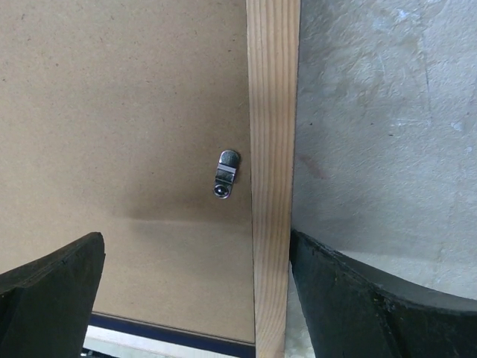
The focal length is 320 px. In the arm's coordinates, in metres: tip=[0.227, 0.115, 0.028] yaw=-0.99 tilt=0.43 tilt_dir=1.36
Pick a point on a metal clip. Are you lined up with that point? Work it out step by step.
Metal clip: pixel (229, 156)
Spot straight below the gripper: (205, 221)
Gap right in the image ≈ 0.012 m
Gap up in the image ≈ 0.038 m
Image right, in the arm's axes = (cos(yaw), sin(yaw)) = (cos(-0.99), sin(-0.99)) = (0.549, -0.836)
Image up, in the arm's axes = (-sin(yaw), cos(yaw)) = (0.836, 0.549)
Move = gap right × image right + gap up × image up = 0.012 × (0.549, -0.836) + 0.038 × (0.836, 0.549) = (0.038, 0.011) m
Target = tip + move = (0.227, 0.115) + (0.038, 0.011) = (0.265, 0.126) m
Length of the move = √(0.038² + 0.011²) = 0.040 m
Lined up (within 0.02 m)? 0.040 ≥ 0.02, so no
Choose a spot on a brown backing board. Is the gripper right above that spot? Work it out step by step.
Brown backing board: pixel (62, 107)
Spot straight below the gripper: (205, 221)
Gap right in the image ≈ -0.069 m
Gap up in the image ≈ 0.052 m
Image right, in the arm's axes = (cos(yaw), sin(yaw)) = (cos(-0.99), sin(-0.99)) = (0.549, -0.836)
Image up, in the arm's axes = (-sin(yaw), cos(yaw)) = (0.836, 0.549)
Move = gap right × image right + gap up × image up = -0.069 × (0.549, -0.836) + 0.052 × (0.836, 0.549) = (0.006, 0.086) m
Target = tip + move = (0.227, 0.115) + (0.006, 0.086) = (0.233, 0.201) m
Length of the move = √(0.006² + 0.086²) = 0.086 m
Lined up (within 0.02 m)? 0.086 ≥ 0.02, so no
